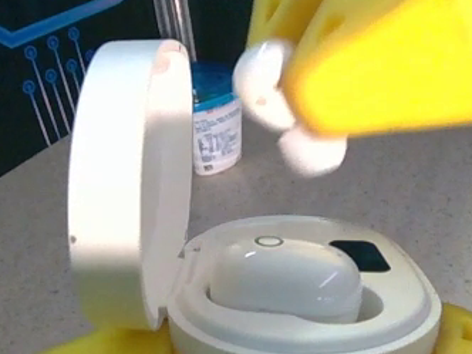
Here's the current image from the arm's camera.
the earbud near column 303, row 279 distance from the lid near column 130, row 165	1.1 inches.
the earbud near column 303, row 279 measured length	0.8 inches.
